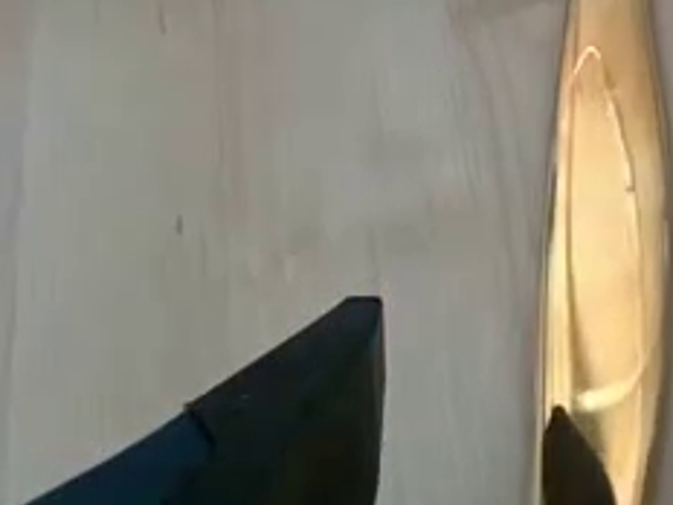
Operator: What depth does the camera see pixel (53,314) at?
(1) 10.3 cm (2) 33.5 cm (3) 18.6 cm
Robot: 3
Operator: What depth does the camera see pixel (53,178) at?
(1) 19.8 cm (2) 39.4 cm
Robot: 1
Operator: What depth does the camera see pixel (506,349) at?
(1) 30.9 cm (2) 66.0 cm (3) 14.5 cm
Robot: 3
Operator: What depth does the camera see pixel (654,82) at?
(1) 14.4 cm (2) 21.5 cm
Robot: 1
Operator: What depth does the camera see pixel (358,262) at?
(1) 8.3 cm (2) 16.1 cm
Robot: 2
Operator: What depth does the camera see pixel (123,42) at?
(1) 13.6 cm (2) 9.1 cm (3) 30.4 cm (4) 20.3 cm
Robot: 4
